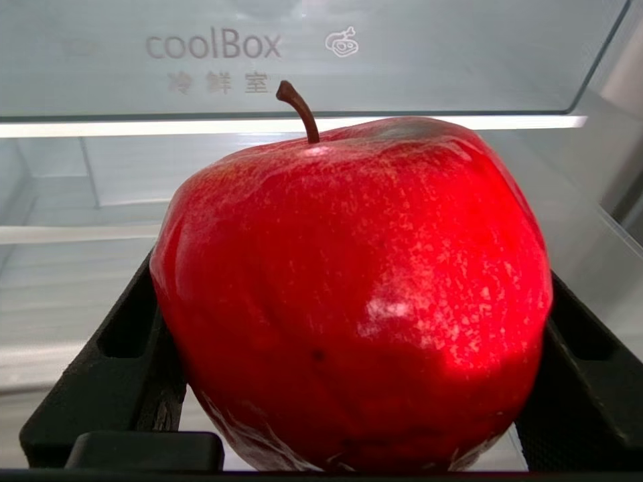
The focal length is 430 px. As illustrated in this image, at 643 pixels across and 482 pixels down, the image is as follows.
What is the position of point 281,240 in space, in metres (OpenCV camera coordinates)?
(-0.006, 0.000, 0.065)

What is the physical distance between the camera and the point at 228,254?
67mm

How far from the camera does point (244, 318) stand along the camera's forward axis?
6.5 cm

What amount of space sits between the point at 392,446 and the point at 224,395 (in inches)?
1.11

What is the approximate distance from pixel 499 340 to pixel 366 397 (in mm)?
23

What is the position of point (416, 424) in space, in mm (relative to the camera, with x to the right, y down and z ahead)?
(14, 27, 65)

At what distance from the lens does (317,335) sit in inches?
2.46

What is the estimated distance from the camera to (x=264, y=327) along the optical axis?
64mm

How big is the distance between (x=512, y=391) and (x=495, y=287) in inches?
0.69

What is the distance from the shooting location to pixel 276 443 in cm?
7.1

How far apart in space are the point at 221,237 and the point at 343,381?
2.9 cm

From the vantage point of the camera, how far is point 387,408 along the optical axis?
0.209 ft

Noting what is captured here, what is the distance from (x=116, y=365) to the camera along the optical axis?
0.070m

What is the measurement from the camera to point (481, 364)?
0.066 metres

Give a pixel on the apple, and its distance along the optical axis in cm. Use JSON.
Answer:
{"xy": [352, 294], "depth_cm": 6.3}

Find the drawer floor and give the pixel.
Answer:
[41,294]
